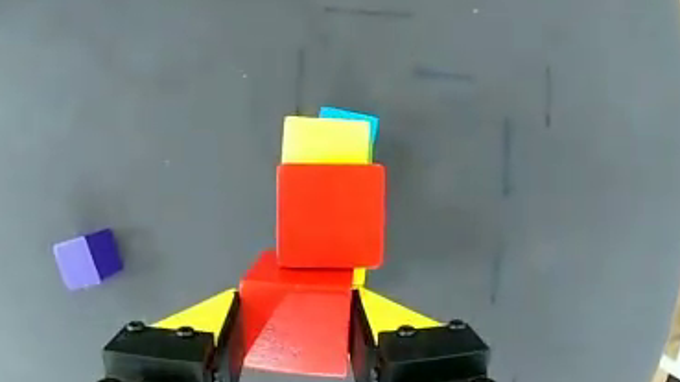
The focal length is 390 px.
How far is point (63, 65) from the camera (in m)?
0.233
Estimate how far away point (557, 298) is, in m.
0.216
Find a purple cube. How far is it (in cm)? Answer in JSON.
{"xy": [87, 259], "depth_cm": 19.7}
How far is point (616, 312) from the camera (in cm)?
21.2
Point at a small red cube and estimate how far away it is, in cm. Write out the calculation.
Pixel: (328, 202)
Edge pixels: (277, 214), (384, 214)
Size in pixels = 384 - 277 = 107 px
Real size ≈ 2.8 cm
Distance = focal length · real size / size in pixels = 390 · 2.8 / 107 = 10.2 cm
